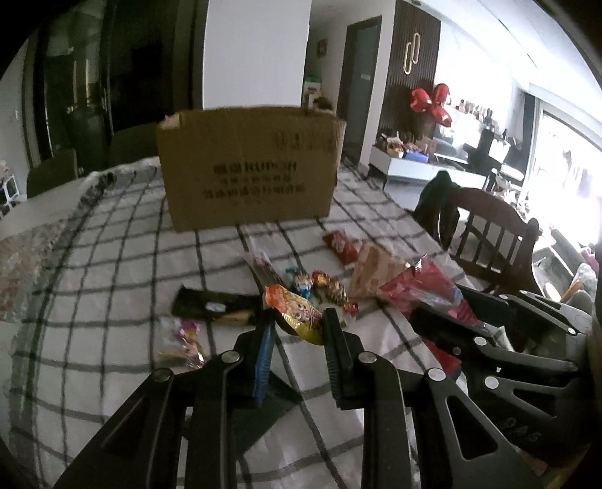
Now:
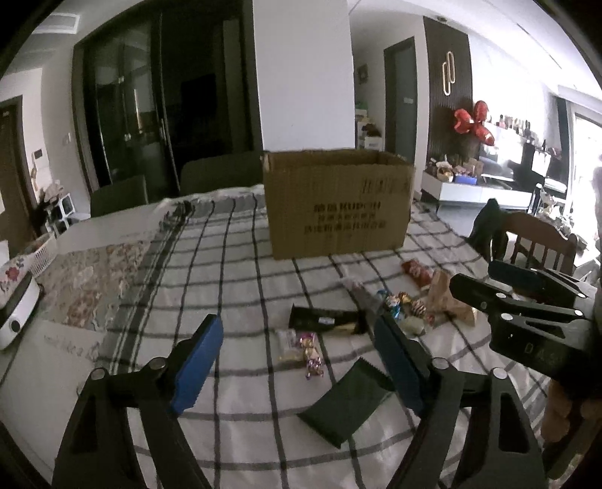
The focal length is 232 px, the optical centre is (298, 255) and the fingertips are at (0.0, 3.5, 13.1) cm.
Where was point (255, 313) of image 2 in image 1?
[144, 297]
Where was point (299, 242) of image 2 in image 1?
[200, 210]
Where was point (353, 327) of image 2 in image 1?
[247, 317]
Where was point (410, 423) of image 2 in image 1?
[319, 445]
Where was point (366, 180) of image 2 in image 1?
[278, 135]
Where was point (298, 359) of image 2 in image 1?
[179, 356]
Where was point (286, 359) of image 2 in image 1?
[165, 354]
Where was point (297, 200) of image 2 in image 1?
[193, 160]
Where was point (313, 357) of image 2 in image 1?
[191, 355]
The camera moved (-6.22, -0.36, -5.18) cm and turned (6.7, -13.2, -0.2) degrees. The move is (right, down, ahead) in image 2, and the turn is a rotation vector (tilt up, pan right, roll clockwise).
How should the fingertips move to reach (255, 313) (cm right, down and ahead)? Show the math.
Same point in image 1: (144, 297)
Lens distortion: too large to triangulate
Depth ≈ 28.7 cm
Right of the camera ≈ -5.4 cm
Down from the camera ≈ 7.4 cm
Offset = (right, down, depth) - fingertips = (-5.4, 7.4, 28.7) - (0.0, 3.5, 13.1) = (-5.4, 3.9, 15.6) cm
If I closed now, would that point be between the fingertips? no
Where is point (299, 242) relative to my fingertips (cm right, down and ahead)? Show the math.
Same point in image 1: (200, 210)
Lens distortion: too large to triangulate
Depth ≈ 36.0 cm
Right of the camera = (x - centre x) × depth / focal length = (299 - 298) × 36.0 / 232 = 0.2 cm
Down from the camera = (y - centre y) × depth / focal length = (242 - 255) × 36.0 / 232 = -2.0 cm
Offset = (right, down, depth) - fingertips = (0.2, -2.0, 36.0) - (0.0, 3.5, 13.1) = (0.2, -5.5, 22.9) cm
If I closed now, would that point be between the fingertips? no
